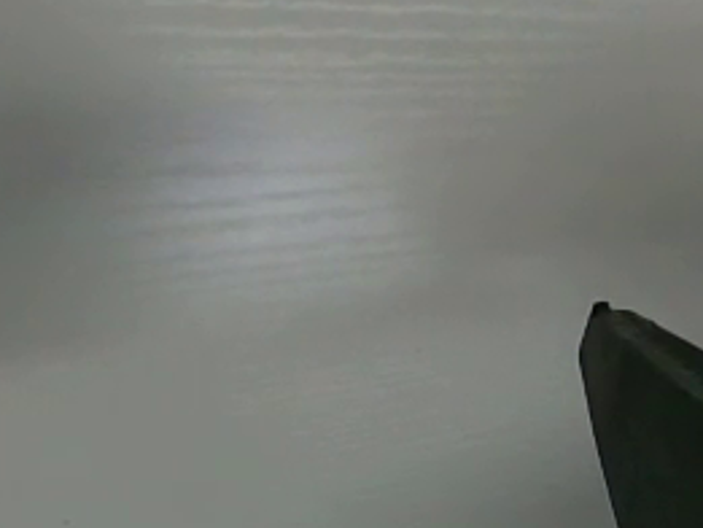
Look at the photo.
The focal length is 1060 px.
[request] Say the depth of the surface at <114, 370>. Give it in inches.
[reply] around 8.9 in
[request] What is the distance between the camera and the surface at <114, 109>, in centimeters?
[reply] around 19.9 cm
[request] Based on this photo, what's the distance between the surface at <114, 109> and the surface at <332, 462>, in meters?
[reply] around 0.109 m
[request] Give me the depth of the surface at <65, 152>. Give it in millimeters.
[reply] around 199 mm
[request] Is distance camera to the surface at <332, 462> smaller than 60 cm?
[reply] yep
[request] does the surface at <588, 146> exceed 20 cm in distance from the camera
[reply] yep
